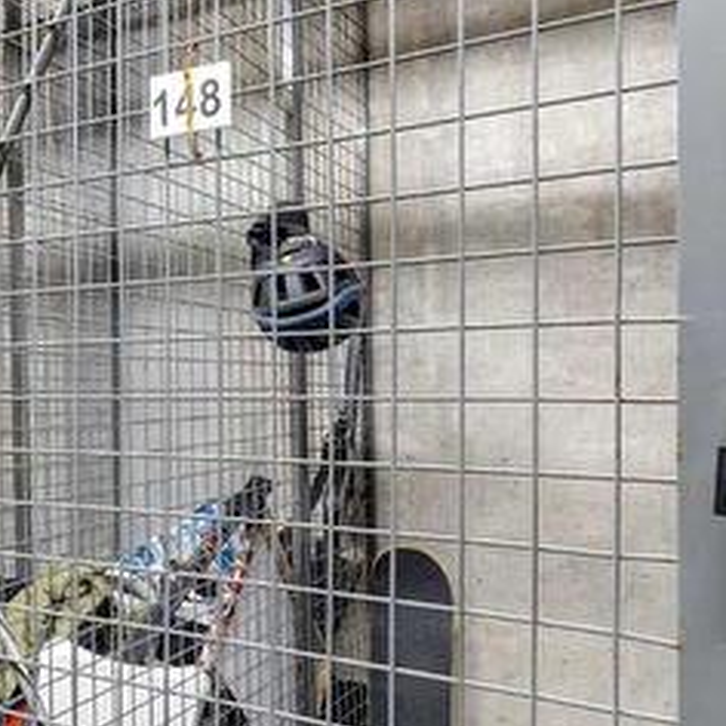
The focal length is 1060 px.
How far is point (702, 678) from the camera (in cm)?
149.1
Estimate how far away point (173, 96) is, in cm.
206.7
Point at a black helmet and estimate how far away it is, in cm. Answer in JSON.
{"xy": [303, 284], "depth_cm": 219.8}
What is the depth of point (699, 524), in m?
1.495
